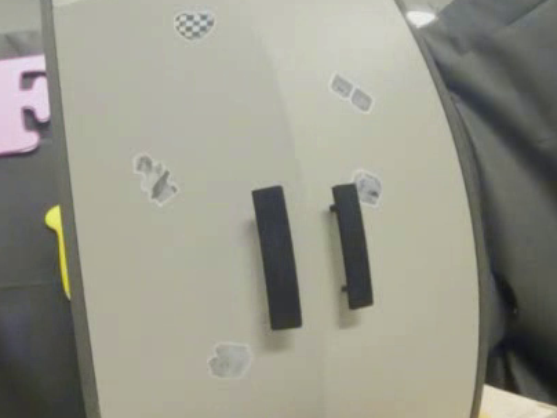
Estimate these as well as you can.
1. I'd like the distance from the camera to the point at column 57, row 157. [inches] Return JSON.
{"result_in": 18.6}
2. I'd like the distance from the camera to the point at column 428, row 386. [inches] Return JSON.
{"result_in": 20.9}
3. I'd like the distance from the camera to the point at column 230, row 341. [inches] Return JSON.
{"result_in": 18.2}
4. I'd like the distance from the camera to the point at column 439, row 360. [inches] Return JSON.
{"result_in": 21.3}
5. I'd like the distance from the camera to the point at column 281, row 184. [inches] Return JSON.
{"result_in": 19.4}
